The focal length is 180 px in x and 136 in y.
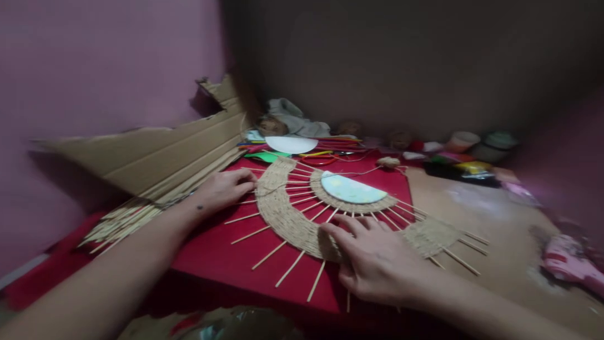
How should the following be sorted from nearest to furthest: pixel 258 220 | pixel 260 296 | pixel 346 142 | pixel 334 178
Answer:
pixel 260 296 → pixel 258 220 → pixel 334 178 → pixel 346 142

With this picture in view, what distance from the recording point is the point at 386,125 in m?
0.59

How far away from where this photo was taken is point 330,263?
221 millimetres

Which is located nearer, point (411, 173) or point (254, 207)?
point (254, 207)

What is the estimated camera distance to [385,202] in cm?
30.3

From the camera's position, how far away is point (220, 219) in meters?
0.29

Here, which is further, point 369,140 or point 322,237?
point 369,140

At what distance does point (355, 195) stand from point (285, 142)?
0.26m

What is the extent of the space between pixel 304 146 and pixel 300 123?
0.341ft

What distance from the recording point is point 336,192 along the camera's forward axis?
0.32 metres

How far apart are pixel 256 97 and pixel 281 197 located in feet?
1.34

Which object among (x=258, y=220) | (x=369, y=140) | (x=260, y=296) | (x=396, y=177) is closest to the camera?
(x=260, y=296)

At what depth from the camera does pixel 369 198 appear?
0.31 metres

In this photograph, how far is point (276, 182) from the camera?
35.1cm

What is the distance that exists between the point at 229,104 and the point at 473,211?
591 mm

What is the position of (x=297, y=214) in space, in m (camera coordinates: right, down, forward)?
(-0.007, 0.097, 0.289)

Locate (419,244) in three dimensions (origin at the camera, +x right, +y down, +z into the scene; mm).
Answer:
(172, 145, 235)

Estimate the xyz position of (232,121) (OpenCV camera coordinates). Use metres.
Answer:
(-0.160, -0.150, 0.441)

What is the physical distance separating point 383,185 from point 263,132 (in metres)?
0.35

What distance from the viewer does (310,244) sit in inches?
9.63

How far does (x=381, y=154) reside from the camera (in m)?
0.47

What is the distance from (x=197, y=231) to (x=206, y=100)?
33.5cm

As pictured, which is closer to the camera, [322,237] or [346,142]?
[322,237]
